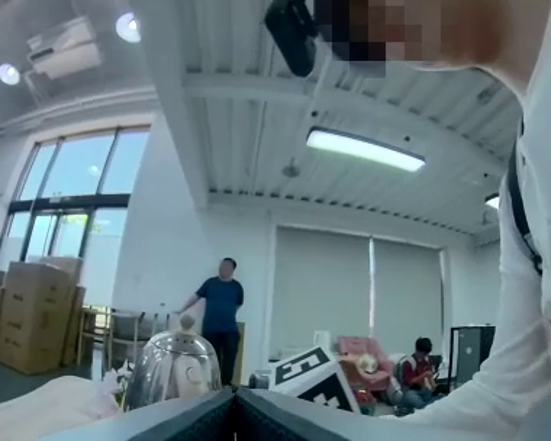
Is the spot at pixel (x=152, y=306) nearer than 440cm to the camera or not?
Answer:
Yes
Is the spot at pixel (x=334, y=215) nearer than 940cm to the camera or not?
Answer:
Yes
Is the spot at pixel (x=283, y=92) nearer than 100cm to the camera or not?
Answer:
No
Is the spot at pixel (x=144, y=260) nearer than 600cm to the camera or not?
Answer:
Yes
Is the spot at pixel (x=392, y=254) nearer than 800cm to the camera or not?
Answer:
Yes
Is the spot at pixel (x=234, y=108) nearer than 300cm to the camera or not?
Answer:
Yes
